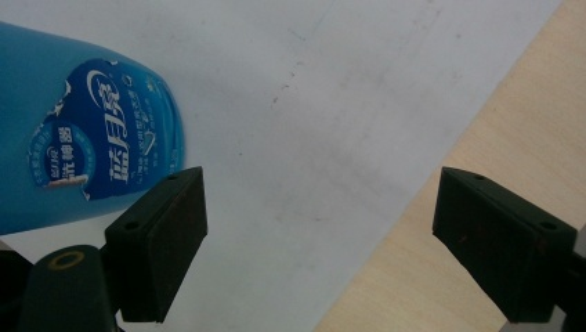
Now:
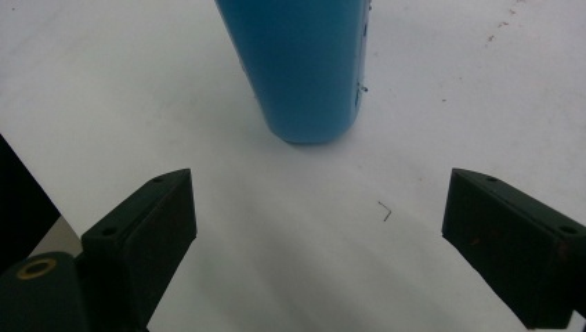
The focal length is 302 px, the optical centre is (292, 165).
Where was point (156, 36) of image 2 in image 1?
hidden
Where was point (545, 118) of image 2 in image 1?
[300, 165]
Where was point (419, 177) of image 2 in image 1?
[224, 209]
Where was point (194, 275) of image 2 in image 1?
hidden
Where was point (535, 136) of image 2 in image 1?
[292, 178]
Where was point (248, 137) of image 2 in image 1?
hidden
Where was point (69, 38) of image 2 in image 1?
out of view
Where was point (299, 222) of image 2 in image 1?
hidden
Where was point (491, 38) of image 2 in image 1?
[275, 99]
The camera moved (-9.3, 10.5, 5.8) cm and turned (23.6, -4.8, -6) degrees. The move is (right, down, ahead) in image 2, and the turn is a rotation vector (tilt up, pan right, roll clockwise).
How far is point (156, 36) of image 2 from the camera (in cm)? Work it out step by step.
In image 1: hidden, so can't triangulate
Estimated depth ≈ 18.1 cm
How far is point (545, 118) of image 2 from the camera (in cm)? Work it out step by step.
In image 1: (300, 165)
Lens distortion: small
With the camera's turn undone = (300, 165) rotated by (-23.6, 4.8, 6) degrees = (321, 300)
Shift in x = 321 − 545 = -224 px
Pixels from centre = 321 − 292 = 29 px
Depth = (focal length × move right − pixels from centre × move ahead) / shift = (302 × (-9.3) − 29 × 5.8) / (-224) = (-2808.6 − 168.2) / (-224) = -2976.8 / (-224) = 13.3 cm
